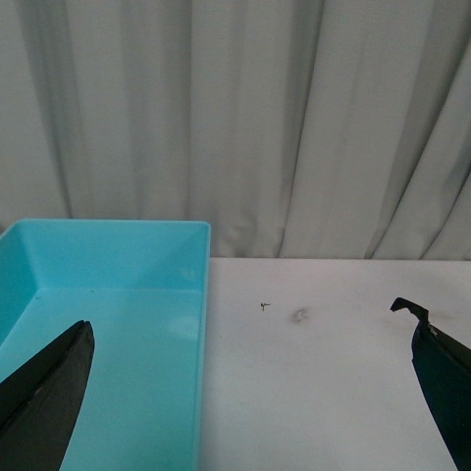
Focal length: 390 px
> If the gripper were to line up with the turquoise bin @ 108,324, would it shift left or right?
Left
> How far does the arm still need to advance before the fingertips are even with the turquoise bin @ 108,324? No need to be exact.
0.28m
